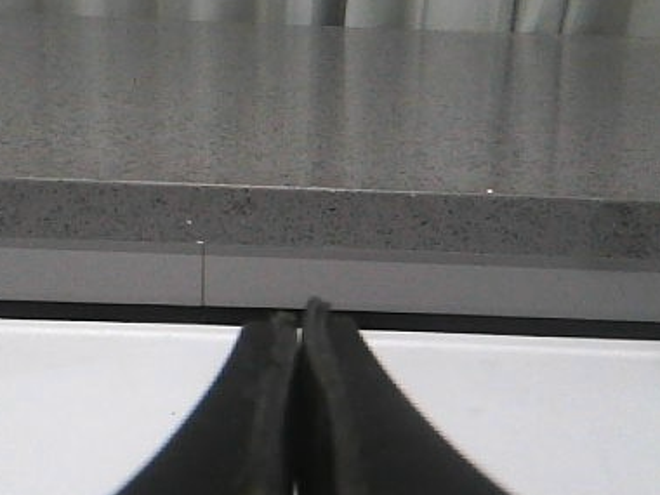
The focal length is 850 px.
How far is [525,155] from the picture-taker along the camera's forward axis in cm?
59.2

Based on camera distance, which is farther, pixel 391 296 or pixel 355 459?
pixel 391 296

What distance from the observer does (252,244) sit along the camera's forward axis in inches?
20.65

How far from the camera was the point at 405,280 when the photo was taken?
55.3 cm

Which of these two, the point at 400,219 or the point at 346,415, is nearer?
the point at 346,415

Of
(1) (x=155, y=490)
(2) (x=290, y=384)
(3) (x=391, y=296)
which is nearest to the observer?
(1) (x=155, y=490)

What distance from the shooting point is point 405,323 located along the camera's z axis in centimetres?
56.8

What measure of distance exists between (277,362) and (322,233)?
1.353ft

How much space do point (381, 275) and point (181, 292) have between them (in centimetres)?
13.0

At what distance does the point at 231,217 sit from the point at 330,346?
0.410 metres

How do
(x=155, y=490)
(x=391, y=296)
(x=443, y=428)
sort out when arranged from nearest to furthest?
(x=155, y=490)
(x=443, y=428)
(x=391, y=296)

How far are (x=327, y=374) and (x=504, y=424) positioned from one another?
38.4cm

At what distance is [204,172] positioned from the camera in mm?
528

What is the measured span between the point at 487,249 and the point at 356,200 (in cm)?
8.6

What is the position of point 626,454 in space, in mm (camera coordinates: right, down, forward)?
(149, 104, 451)

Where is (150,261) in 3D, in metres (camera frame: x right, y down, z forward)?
(-0.115, 0.009, 0.542)

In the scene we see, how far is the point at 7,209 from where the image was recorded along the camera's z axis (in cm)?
51.2

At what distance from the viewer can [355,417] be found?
0.092 m

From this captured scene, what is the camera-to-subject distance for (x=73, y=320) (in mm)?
557

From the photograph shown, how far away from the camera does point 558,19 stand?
3.623 ft

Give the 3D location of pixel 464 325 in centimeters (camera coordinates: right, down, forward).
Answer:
(8.8, 5.1, 56.7)

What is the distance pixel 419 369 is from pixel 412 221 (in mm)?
88

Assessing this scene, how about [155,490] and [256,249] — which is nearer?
[155,490]
